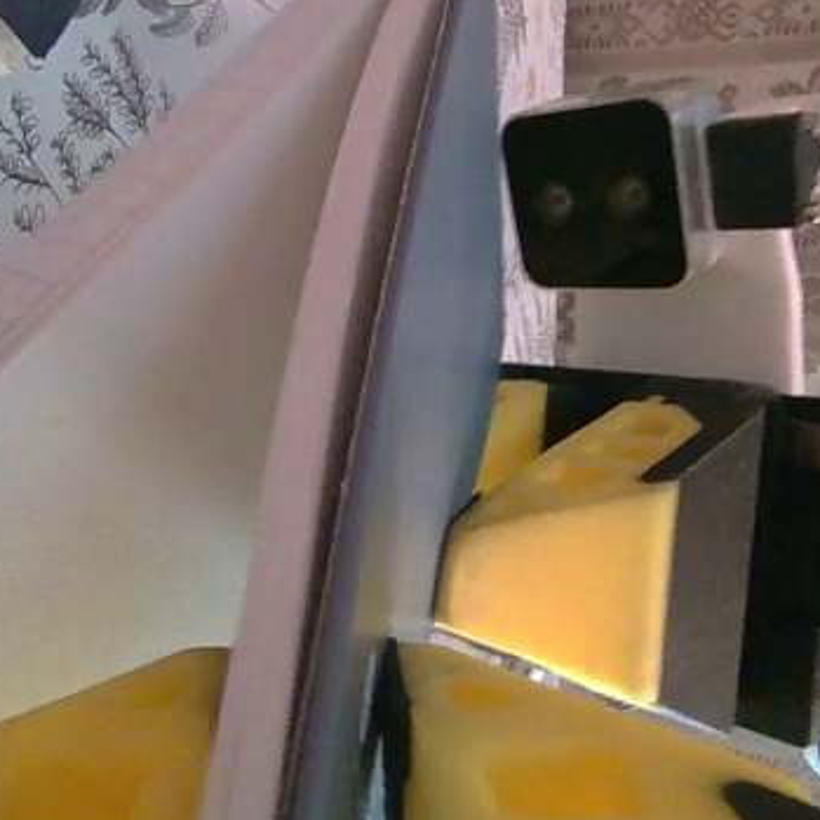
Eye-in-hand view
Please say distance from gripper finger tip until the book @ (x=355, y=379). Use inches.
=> 1.4 in
